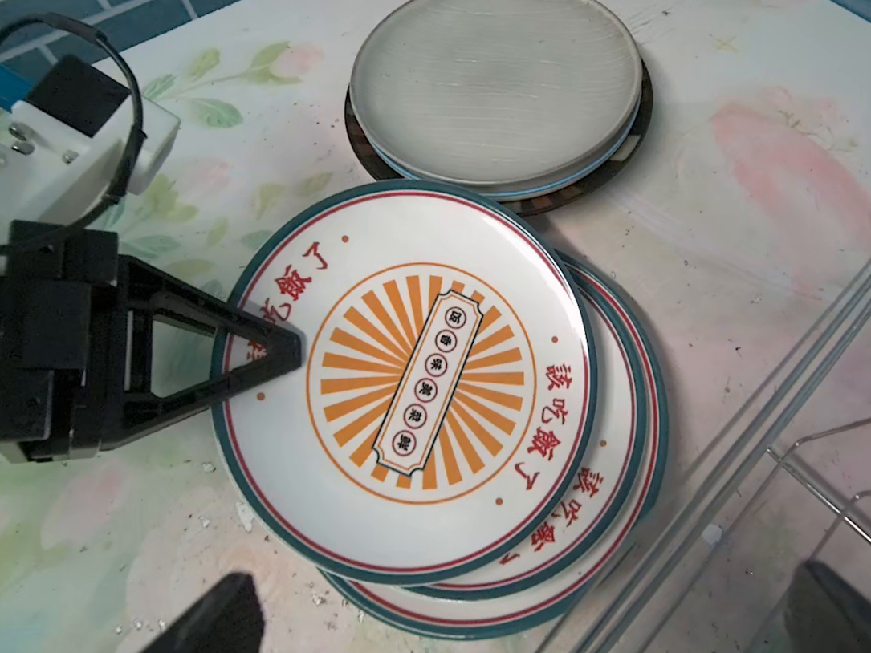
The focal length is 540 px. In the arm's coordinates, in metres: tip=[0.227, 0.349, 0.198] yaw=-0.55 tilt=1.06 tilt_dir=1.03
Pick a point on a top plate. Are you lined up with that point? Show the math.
Top plate: at (407, 381)
Spot straight below the gripper: (522, 644)
Gap right in the picture ≈ -0.055 m
Gap up in the picture ≈ 0.106 m
Picture right, in the arm's axes = (cos(yaw), sin(yaw)) = (cos(-0.55), sin(-0.55)) = (0.853, -0.523)
Picture up, in the arm's axes = (-sin(yaw), cos(yaw)) = (0.523, 0.853)
Move = gap right * picture right + gap up * picture up = -0.055 * (0.853, -0.523) + 0.106 * (0.523, 0.853) = (0.009, 0.119) m
Target = tip + move = (0.227, 0.349) + (0.009, 0.119) = (0.236, 0.468) m
Length of the move = sqrt(0.009^2 + 0.119^2) = 0.119 m
Lined up (within 0.02 m)? 0.119 >= 0.02, so no
